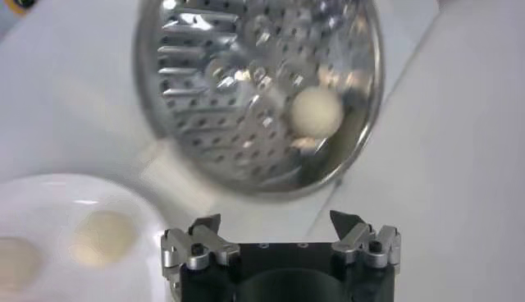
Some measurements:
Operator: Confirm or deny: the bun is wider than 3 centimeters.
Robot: yep
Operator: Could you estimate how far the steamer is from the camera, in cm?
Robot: approx. 34.3 centimeters
